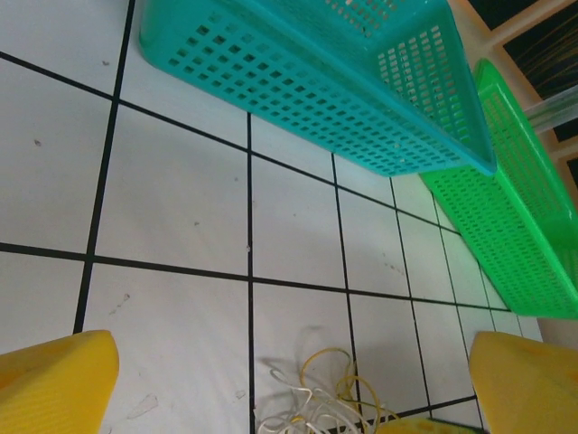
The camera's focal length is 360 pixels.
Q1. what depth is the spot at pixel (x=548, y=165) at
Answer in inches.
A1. approximately 23.1 in

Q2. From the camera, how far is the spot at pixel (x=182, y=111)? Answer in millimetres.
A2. approximately 248 mm

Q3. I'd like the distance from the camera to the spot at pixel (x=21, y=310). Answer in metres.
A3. approximately 0.155 m

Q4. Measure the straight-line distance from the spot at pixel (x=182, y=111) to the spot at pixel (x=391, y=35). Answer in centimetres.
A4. approximately 32.9 cm

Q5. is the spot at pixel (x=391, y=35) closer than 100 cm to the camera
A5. yes

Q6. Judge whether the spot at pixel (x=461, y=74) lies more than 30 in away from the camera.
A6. no

